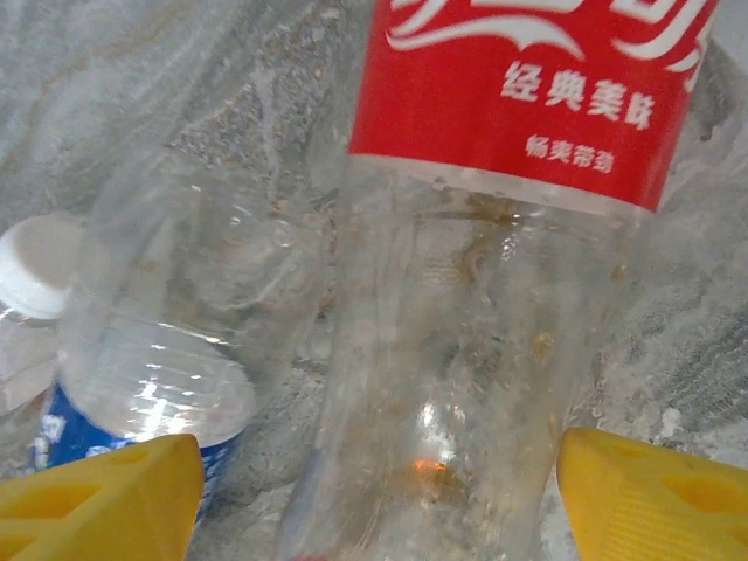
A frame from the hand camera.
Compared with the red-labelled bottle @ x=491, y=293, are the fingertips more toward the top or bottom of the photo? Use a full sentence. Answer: The fingertips are closer to the bottom edge than the red-labelled bottle @ x=491, y=293.
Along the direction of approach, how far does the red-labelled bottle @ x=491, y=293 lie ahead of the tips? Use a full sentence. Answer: The remaining forward travel before the fingers are even with the red-labelled bottle @ x=491, y=293 is 4.7 centimeters.
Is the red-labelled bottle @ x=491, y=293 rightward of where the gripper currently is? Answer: yes
